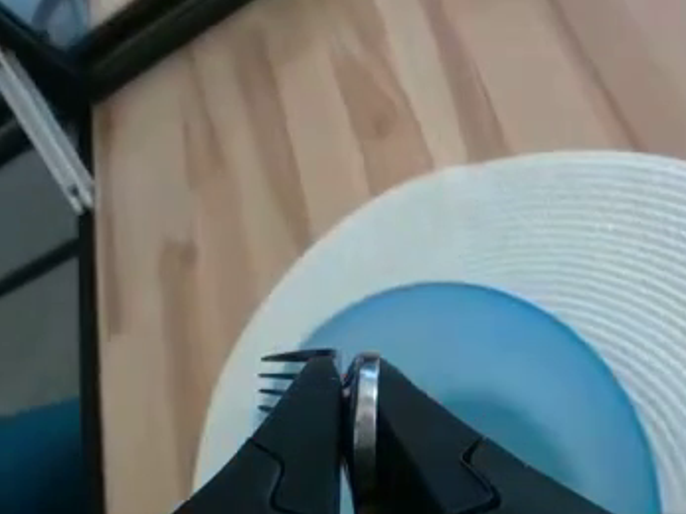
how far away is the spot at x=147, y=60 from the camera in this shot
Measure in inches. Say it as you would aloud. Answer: twenty-two inches
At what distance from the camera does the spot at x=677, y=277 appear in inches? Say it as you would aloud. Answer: twelve inches
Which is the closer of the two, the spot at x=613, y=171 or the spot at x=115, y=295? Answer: the spot at x=613, y=171
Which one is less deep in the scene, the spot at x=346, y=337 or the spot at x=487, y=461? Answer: the spot at x=487, y=461
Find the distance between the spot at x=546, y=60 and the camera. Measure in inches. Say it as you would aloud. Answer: fifteen inches
